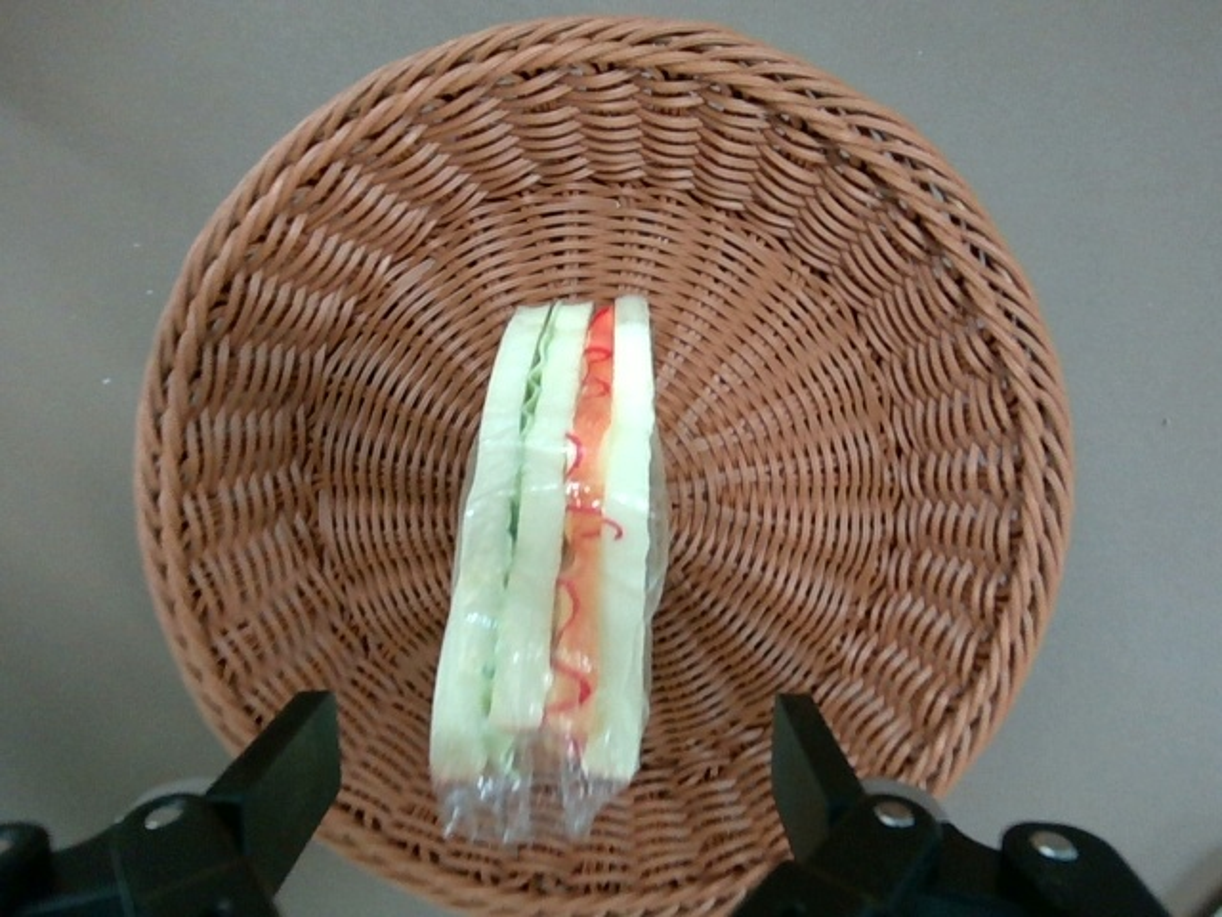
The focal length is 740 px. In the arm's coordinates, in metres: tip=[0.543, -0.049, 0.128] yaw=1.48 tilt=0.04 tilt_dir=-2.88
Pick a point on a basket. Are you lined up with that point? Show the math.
Basket: at (289, 383)
Where the gripper would land: (562, 697)
Error right in the picture ≈ -0.103 m
Error up in the picture ≈ 0.071 m
Picture right, in the arm's axes = (cos(yaw), sin(yaw)) = (cos(1.48), sin(1.48)) = (0.091, 0.996)
Picture up, in the arm's axes = (-sin(yaw), cos(yaw)) = (-0.996, 0.091)
Move = error right * picture right + error up * picture up = -0.103 * (0.091, 0.996) + 0.071 * (-0.996, 0.091) = (-0.080, -0.096) m
Target = tip + move = (0.543, -0.049) + (-0.080, -0.096) = (0.463, -0.145) m
Distance to move = sqrt((-0.080)^2 + (-0.096)^2) = 0.125 m
Lined up (within 0.02 m)? 0.125 >= 0.02, so no
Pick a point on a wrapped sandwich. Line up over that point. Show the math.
Wrapped sandwich: at (556, 575)
Where the gripper would land: (562, 697)
Error right in the picture ≈ -0.002 m
Error up in the picture ≈ 0.023 m
Picture right, in the arm's axes = (cos(yaw), sin(yaw)) = (cos(1.48), sin(1.48)) = (0.091, 0.996)
Picture up, in the arm's axes = (-sin(yaw), cos(yaw)) = (-0.996, 0.091)
Move = error right * picture right + error up * picture up = -0.002 * (0.091, 0.996) + 0.023 * (-0.996, 0.091) = (-0.023, 0.000) m
Target = tip + move = (0.543, -0.049) + (-0.023, 0.000) = (0.520, -0.049) m
Distance to move = sqrt((-0.023)^2 + 0.000^2) = 0.023 m
Lined up before the move (within 0.02 m)? 0.023 >= 0.02, so no
